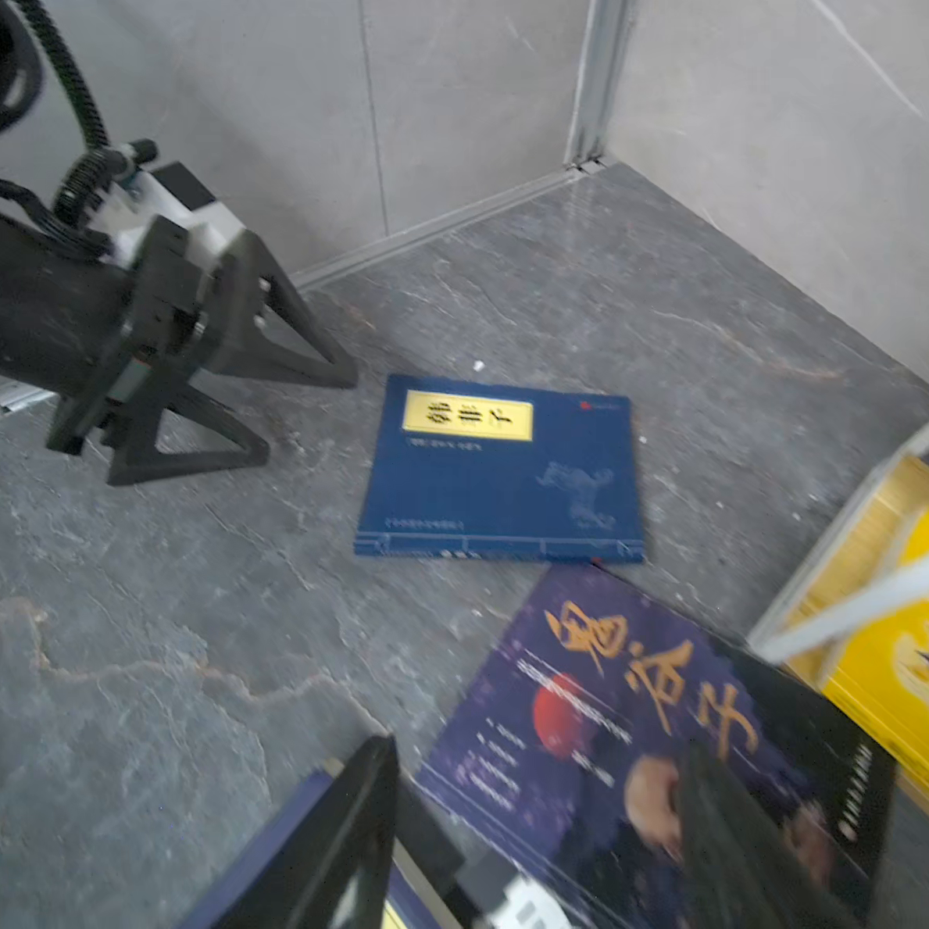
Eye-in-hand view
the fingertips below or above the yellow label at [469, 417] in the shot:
Below
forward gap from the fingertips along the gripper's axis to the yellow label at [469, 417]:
0.294 m
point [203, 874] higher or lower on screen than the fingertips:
Lower
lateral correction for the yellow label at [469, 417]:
Left
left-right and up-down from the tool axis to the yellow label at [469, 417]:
Left: 0.057 m; down: 0.057 m
